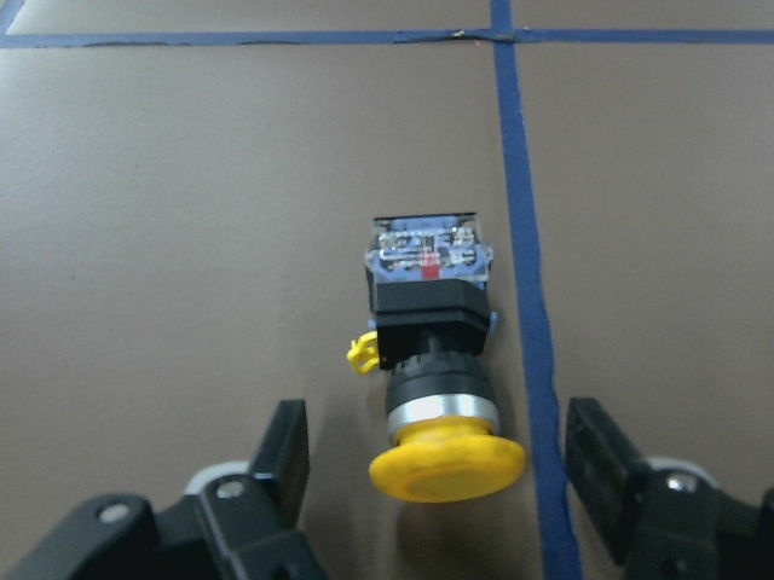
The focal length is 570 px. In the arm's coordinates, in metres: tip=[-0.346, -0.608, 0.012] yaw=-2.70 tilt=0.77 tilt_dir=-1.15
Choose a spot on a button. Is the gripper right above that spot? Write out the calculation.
Button: pixel (433, 317)
Spot straight below the gripper: (437, 425)
Error right in the picture ≈ -0.001 m
Error up in the picture ≈ 0.021 m
Picture right, in the arm's axes = (cos(yaw), sin(yaw)) = (cos(-2.70), sin(-2.70)) = (-0.904, -0.427)
Picture up, in the arm's axes = (-sin(yaw), cos(yaw)) = (0.427, -0.904)
Move = error right * picture right + error up * picture up = -0.001 * (-0.904, -0.427) + 0.021 * (0.427, -0.904) = (0.010, -0.019) m
Target = tip + move = (-0.346, -0.608) + (0.010, -0.019) = (-0.336, -0.627) m
Distance to move = sqrt(0.010^2 + (-0.019)^2) = 0.021 m
Lined up (within 0.02 m)? 0.021 >= 0.02, so no
